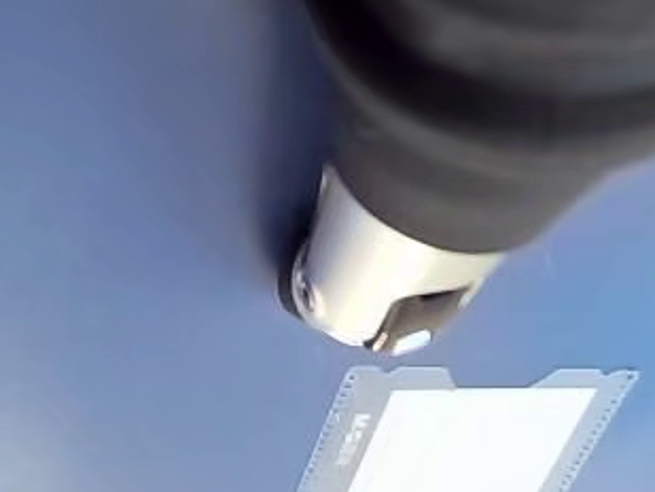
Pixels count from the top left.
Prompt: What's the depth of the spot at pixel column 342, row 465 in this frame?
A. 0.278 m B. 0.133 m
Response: B

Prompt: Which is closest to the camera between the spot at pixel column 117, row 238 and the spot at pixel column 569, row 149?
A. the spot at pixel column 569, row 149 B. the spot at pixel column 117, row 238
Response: A

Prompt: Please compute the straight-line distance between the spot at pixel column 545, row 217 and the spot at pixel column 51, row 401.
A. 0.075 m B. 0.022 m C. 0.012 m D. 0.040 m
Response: A

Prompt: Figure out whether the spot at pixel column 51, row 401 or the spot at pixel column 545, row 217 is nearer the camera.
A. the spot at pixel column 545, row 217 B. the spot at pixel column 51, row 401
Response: A

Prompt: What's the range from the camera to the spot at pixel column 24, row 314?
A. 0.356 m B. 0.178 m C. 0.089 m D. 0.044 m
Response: C

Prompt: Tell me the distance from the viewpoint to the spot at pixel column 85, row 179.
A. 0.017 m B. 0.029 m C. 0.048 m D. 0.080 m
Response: D

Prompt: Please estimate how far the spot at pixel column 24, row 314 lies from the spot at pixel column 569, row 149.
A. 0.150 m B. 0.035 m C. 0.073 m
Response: C

